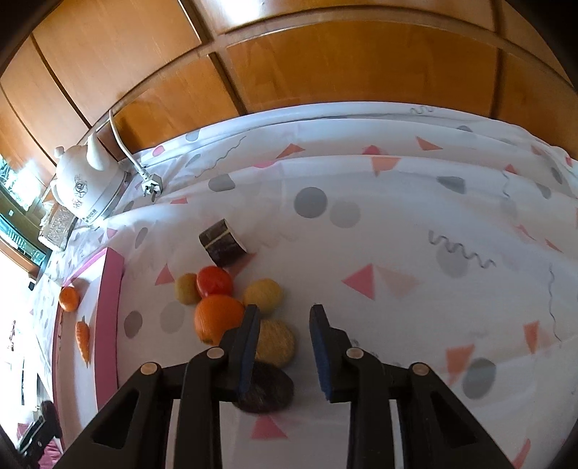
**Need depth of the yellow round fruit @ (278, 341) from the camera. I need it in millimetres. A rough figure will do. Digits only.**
126

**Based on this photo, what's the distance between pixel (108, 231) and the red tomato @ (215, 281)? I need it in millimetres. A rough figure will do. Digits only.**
266

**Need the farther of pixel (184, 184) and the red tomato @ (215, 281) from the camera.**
pixel (184, 184)

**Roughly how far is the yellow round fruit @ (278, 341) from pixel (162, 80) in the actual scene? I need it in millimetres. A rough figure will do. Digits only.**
388

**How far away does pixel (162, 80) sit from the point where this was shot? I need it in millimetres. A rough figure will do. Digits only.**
231

